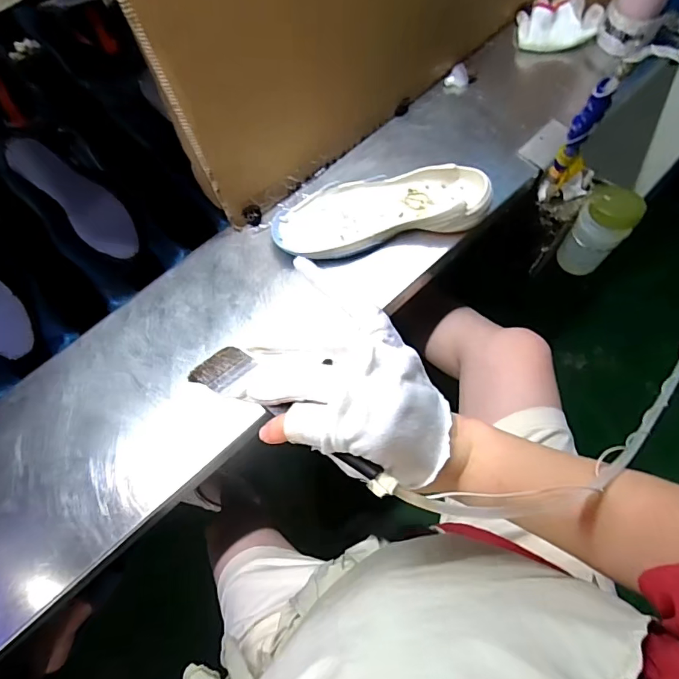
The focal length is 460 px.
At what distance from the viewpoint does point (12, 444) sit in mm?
541

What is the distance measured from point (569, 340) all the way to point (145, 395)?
4.111 ft

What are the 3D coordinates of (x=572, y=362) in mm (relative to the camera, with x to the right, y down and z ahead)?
(707, 68, 1382)

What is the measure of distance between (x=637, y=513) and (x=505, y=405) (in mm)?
305

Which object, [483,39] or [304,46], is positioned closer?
[304,46]

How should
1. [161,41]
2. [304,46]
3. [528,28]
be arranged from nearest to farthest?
[161,41]
[304,46]
[528,28]

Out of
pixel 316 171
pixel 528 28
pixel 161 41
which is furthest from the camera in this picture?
pixel 528 28

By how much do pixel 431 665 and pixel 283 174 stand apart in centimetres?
56.6

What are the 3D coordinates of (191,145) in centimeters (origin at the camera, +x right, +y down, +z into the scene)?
(-15.8, -20.7, 48.7)

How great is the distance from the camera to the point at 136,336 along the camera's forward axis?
57.7cm

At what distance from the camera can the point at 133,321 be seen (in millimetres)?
585

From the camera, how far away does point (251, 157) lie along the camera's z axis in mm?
566

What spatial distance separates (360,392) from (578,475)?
6.15 inches

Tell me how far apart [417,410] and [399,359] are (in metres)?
0.032

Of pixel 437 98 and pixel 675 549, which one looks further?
pixel 437 98

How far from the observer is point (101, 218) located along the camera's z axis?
0.670 meters

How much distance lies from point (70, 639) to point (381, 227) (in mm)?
1108

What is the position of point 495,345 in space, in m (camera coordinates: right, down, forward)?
(0.209, 0.008, 0.612)

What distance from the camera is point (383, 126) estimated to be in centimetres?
69.3

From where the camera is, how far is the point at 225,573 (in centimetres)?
64.0

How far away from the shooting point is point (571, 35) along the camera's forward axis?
72.8 centimetres

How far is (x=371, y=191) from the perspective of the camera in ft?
2.019

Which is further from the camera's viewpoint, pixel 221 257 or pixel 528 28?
pixel 528 28
